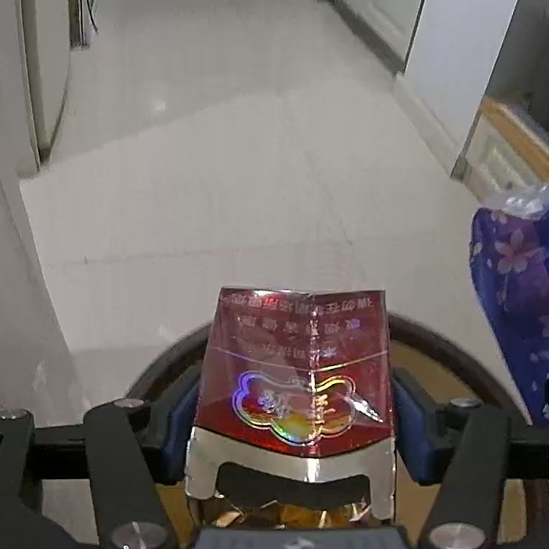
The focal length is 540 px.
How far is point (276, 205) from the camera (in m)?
1.234
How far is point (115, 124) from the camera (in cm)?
137.6
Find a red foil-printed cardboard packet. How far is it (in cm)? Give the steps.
Pixel: (297, 367)
Edges: (201, 370), (389, 375)
Apparent size = √((389 − 201)² + (375 − 370)²) = 188 px
True size ≈ 4.9 cm
Distance from the camera = focal length × true size ÷ apparent size = 540 × 4.9 ÷ 188 = 14.1 cm
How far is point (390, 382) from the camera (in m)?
0.134
